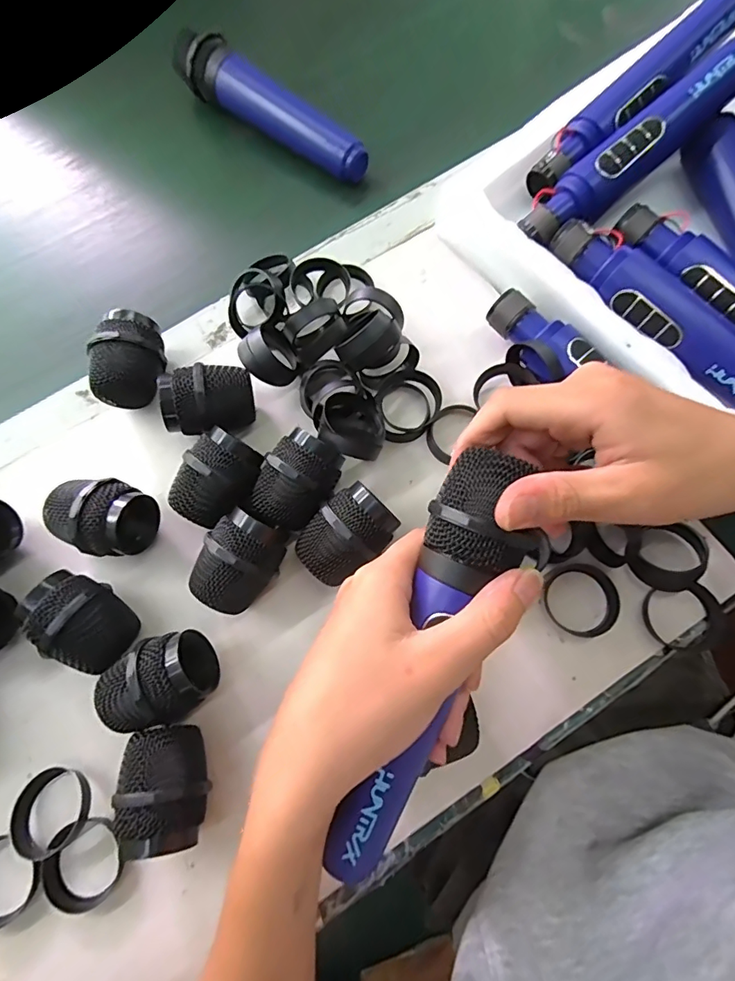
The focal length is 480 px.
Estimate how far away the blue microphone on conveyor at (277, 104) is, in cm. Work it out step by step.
Edges: (175, 41), (360, 182)
True size ~ 20.2 cm
Apparent size = sqrt((360 - 175)**2 + (182 - 41)**2) = 233 px
Depth = focal length * true size / apparent size = 480 * 20.2 / 233 = 41.6 cm
